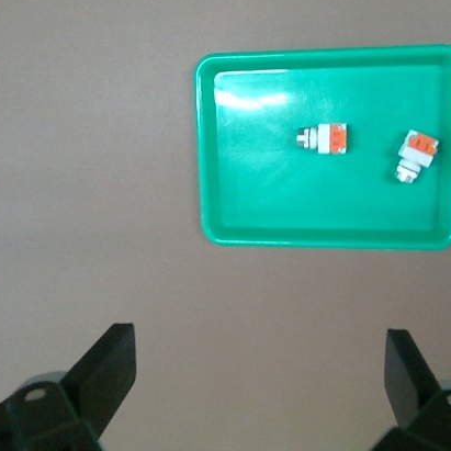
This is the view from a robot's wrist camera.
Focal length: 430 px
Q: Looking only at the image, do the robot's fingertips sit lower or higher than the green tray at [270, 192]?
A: lower
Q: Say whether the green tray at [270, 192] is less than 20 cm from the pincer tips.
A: no
